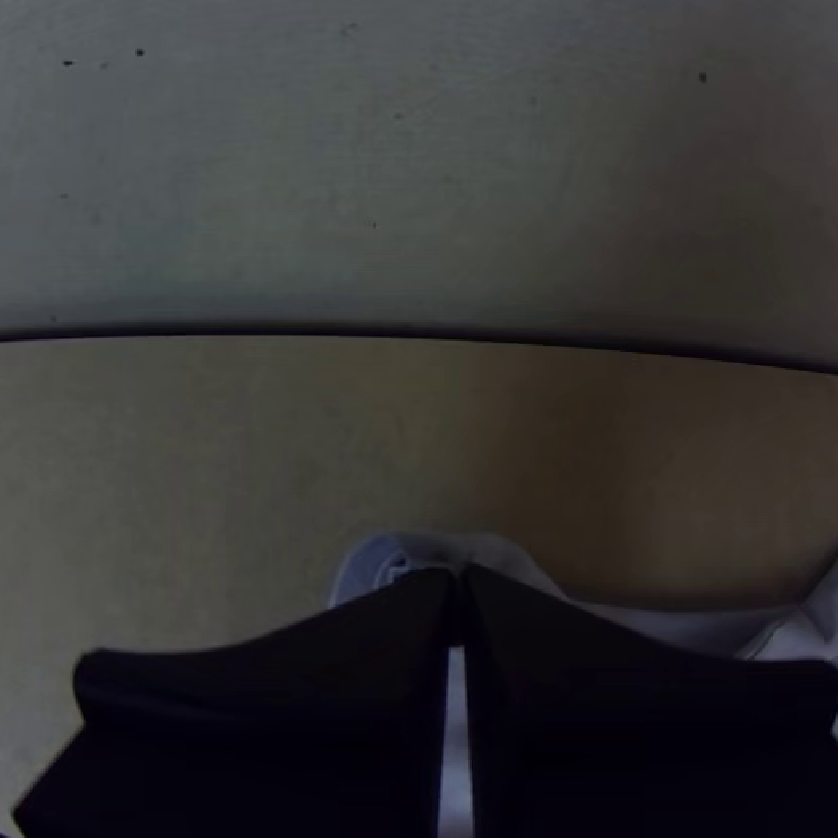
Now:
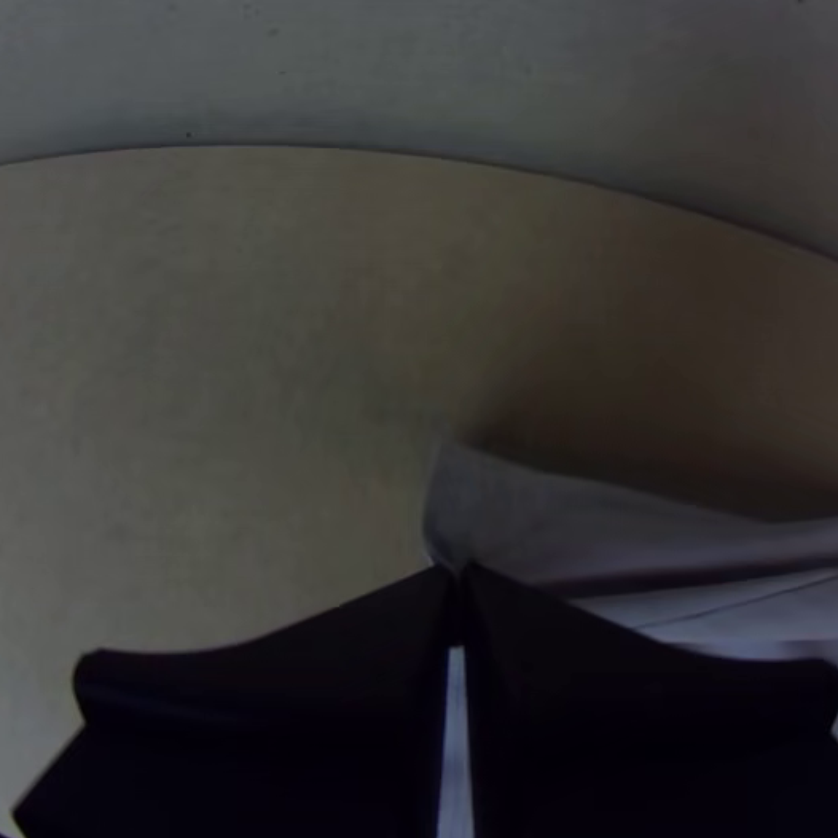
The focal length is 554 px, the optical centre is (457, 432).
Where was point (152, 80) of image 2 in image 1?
[1, 272]
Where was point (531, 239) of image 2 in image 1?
[389, 425]
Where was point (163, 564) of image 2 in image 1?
hidden
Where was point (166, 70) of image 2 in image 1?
[10, 263]
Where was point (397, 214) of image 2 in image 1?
[242, 413]
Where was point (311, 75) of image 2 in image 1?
[143, 258]
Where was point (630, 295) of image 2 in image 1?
[505, 477]
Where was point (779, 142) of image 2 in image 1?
[690, 253]
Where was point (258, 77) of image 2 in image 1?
[94, 264]
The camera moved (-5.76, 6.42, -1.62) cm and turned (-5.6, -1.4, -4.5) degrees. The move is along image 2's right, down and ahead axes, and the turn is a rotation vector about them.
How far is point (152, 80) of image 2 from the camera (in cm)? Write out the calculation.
Same point in image 1: (1, 272)
Lens distortion: too large to triangulate
Estimated depth ≈ 20.5 cm
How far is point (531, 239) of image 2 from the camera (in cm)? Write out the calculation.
Same point in image 1: (389, 425)
Lens distortion: too large to triangulate
Estimated depth ≈ 25.1 cm
